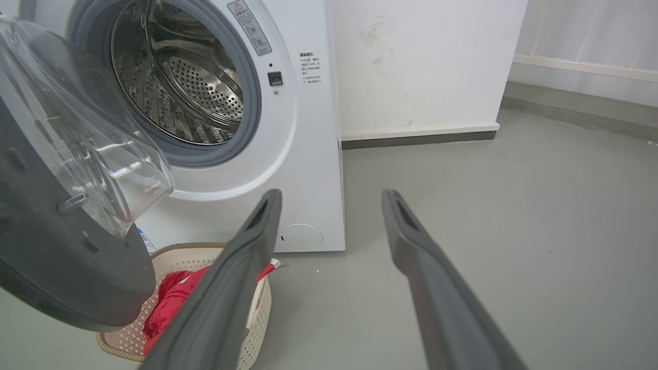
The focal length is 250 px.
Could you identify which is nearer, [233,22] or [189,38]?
[233,22]

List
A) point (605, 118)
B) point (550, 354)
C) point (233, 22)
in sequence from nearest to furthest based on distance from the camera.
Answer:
point (233, 22), point (550, 354), point (605, 118)

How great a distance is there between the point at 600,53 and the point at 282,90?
1.56 meters

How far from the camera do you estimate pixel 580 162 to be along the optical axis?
927mm

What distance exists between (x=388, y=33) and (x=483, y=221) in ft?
2.32

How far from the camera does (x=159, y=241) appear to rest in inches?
27.22

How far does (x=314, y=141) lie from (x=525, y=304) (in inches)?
23.46

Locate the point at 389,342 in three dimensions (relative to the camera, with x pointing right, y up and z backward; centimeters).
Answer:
(13.3, -33.6, -52.5)

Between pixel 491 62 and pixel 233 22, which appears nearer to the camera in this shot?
pixel 233 22

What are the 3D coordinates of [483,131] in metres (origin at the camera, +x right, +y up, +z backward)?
(0.680, 0.221, -1.080)

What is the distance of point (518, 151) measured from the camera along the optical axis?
1.03 m

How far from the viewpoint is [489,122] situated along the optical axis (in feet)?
3.51

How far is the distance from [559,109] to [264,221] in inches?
65.03

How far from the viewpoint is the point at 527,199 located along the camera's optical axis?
809 mm

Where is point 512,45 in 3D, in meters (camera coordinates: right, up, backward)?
(0.679, 0.498, -0.897)

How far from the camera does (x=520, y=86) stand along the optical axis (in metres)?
1.42

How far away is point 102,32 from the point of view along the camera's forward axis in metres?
0.43

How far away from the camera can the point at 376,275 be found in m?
0.65

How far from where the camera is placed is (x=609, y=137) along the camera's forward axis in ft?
3.38

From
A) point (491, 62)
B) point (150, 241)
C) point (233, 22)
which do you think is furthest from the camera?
point (491, 62)

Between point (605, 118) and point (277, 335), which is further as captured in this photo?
point (605, 118)

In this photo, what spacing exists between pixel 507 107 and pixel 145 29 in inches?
64.83

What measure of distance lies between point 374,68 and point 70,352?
121.3 cm
